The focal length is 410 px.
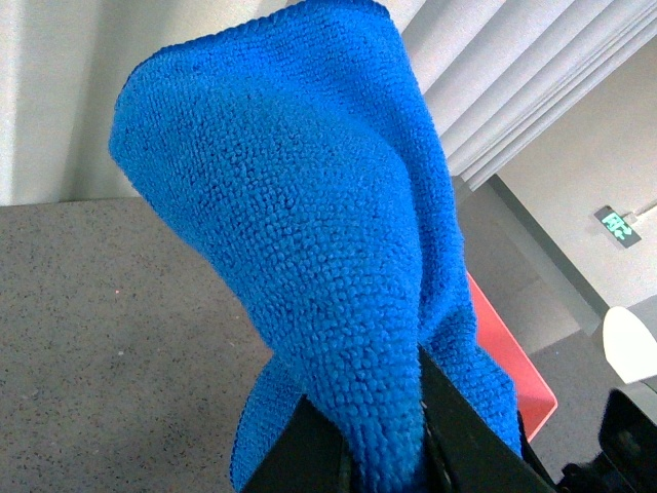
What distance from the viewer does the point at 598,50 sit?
0.815 m

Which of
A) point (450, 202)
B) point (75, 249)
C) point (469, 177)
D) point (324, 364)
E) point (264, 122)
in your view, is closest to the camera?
point (324, 364)

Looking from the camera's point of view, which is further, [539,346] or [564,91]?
[564,91]

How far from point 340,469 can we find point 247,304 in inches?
1.40

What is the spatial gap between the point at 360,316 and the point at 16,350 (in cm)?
37.2

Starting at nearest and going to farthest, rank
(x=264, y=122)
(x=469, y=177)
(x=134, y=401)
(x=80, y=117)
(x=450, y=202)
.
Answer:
(x=264, y=122) < (x=450, y=202) < (x=134, y=401) < (x=80, y=117) < (x=469, y=177)

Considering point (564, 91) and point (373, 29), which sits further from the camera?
point (564, 91)

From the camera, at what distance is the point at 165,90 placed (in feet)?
0.344

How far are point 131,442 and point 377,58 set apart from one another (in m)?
0.343

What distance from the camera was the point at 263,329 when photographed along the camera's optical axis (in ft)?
0.254

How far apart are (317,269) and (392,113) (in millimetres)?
72

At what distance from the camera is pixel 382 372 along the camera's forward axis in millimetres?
66

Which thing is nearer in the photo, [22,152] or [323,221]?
[323,221]

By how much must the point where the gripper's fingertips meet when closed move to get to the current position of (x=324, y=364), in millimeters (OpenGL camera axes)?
(-9, 3, 34)

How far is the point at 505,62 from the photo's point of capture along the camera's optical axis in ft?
2.235

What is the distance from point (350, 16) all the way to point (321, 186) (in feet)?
0.244

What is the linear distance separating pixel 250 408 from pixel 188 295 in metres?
0.358

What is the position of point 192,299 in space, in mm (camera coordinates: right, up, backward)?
(-149, -52, -451)

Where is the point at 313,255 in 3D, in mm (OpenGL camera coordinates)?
(-3, 0, -74)

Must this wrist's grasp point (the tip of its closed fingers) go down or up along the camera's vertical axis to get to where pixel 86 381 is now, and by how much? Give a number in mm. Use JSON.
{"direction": "down", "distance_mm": 87}

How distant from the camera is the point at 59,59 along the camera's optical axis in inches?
12.27

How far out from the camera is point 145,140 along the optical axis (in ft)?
0.339

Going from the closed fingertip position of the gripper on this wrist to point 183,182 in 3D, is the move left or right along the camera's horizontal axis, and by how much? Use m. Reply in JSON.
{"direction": "left", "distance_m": 0.042}

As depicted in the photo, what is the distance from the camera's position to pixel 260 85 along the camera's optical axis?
0.362ft

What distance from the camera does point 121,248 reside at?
444 mm

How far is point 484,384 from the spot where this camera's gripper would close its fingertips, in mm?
34

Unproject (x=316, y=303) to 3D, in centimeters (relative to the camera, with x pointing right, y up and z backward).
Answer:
(-0.2, -0.9, -7.1)
